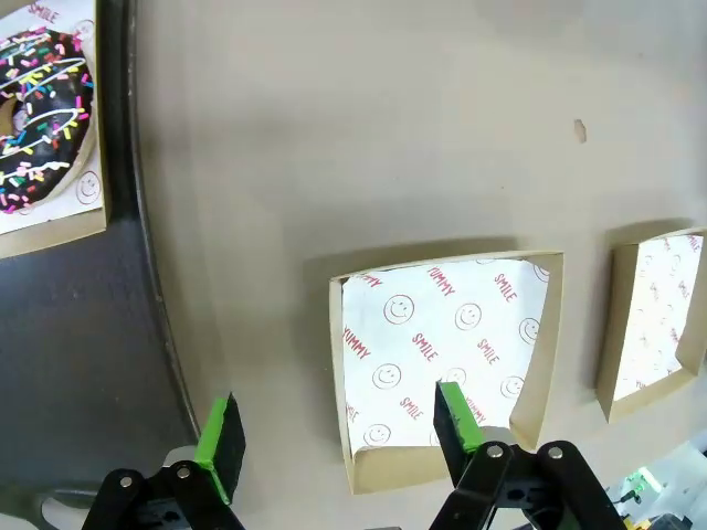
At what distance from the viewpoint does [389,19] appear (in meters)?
0.189

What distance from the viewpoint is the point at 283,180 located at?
0.204 meters

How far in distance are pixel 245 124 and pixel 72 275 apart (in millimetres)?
131

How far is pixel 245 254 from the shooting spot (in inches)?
8.30

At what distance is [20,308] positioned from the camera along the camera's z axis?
0.191m

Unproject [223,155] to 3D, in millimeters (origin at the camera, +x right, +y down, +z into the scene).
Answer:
(-64, -61, 196)

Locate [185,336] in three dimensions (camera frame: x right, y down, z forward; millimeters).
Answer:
(-93, 37, 216)

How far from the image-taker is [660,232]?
253 millimetres

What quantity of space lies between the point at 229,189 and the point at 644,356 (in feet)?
1.146

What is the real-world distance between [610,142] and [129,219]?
1.012 ft

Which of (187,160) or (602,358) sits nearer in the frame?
(187,160)

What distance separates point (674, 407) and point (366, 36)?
1.550ft

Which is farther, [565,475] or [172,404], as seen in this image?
[172,404]

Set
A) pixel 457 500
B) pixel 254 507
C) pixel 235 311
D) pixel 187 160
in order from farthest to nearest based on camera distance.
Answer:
pixel 254 507, pixel 235 311, pixel 187 160, pixel 457 500

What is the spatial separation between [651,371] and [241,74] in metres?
0.391

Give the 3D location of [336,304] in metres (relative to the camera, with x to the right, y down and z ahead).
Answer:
(-0.005, 0.016, 0.208)

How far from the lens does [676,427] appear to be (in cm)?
33.6

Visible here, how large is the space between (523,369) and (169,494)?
0.231 meters

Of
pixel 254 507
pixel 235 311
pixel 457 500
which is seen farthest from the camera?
pixel 254 507

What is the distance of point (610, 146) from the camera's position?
228 mm

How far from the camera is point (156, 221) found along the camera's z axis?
198 mm

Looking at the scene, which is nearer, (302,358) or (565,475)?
(565,475)

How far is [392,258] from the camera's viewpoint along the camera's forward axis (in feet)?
0.736
